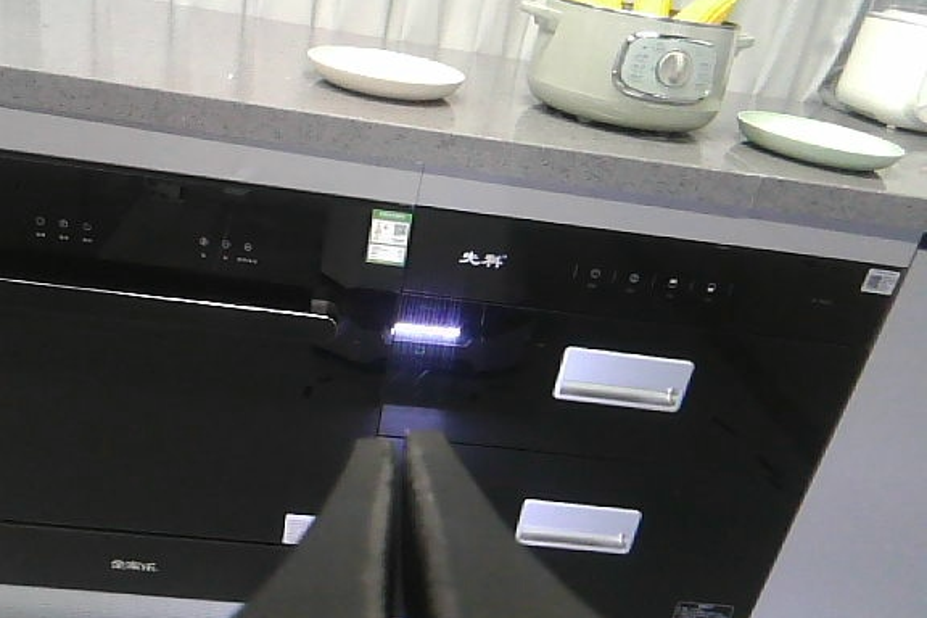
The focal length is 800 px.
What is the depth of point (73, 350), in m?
0.93
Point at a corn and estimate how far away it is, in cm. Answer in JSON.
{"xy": [710, 8], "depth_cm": 99.5}
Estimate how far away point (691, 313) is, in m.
0.96
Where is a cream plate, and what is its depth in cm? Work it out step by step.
Location: (388, 79)
Opposite edges: (310, 58), (456, 88)
Apparent size = sqrt((456 - 310)**2 + (88 - 58)**2) = 149 px
Physical size ~ 17.6 cm
Depth = focal length * physical size / apparent size = 800 * 17.6 / 149 = 94.5 cm
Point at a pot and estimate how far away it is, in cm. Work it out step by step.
Location: (625, 68)
Opposite edges: (533, 51), (727, 83)
Apparent size = sqrt((727 - 533)**2 + (83 - 51)**2) = 197 px
Physical size ~ 23.2 cm
Depth = focal length * physical size / apparent size = 800 * 23.2 / 197 = 94.2 cm
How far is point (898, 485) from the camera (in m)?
1.08
